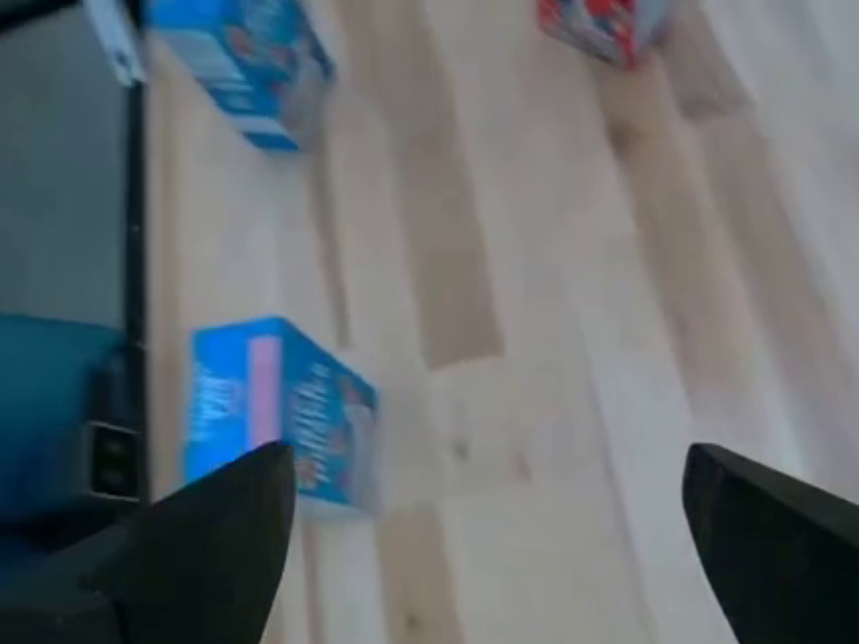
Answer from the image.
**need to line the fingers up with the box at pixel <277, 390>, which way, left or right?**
Left, judging by the image.

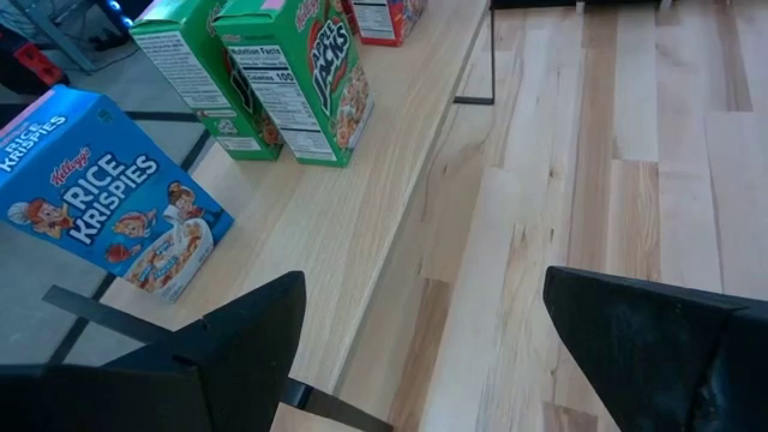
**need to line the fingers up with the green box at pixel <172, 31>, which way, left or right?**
Left, judging by the image.

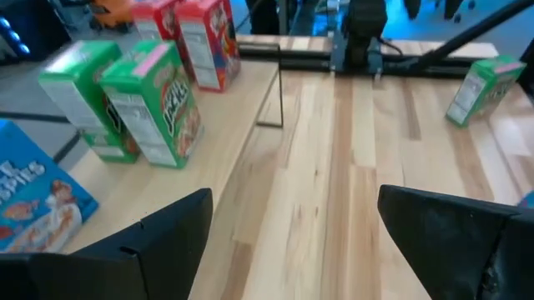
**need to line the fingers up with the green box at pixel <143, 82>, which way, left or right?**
Left, judging by the image.

